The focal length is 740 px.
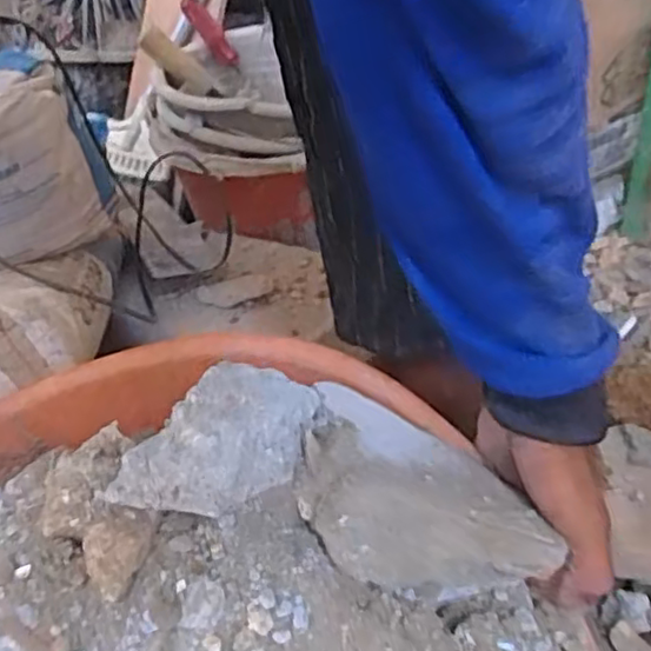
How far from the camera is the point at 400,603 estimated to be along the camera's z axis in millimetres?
386

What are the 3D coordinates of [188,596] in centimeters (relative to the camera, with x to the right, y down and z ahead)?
(-6.7, 13.2, 34.9)

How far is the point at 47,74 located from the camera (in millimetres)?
625

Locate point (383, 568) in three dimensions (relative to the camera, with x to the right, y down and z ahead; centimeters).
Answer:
(2.7, 11.9, 36.3)

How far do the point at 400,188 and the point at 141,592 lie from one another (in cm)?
22.9

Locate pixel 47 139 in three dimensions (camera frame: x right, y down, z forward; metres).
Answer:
(-0.244, -0.161, 0.631)

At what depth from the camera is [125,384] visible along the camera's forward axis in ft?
1.733

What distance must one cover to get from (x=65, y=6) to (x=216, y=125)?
1.957ft

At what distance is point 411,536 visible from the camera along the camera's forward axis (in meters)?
0.358

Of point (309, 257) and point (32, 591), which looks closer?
point (32, 591)

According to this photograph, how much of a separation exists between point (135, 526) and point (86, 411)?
0.185m

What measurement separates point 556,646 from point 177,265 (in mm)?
509

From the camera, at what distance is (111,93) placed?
1143 millimetres

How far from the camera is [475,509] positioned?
386 mm

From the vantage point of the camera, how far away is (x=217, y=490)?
34.6cm

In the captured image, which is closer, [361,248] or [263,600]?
[263,600]

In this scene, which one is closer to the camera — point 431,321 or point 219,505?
point 219,505

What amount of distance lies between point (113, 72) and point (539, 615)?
101.4 centimetres

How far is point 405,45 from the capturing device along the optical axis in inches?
10.64

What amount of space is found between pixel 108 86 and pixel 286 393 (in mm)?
907

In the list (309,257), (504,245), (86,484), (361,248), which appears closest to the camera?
(504,245)

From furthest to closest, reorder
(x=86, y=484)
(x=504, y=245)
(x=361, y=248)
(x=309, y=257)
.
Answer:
(x=309, y=257), (x=361, y=248), (x=86, y=484), (x=504, y=245)

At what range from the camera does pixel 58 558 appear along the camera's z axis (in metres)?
0.352
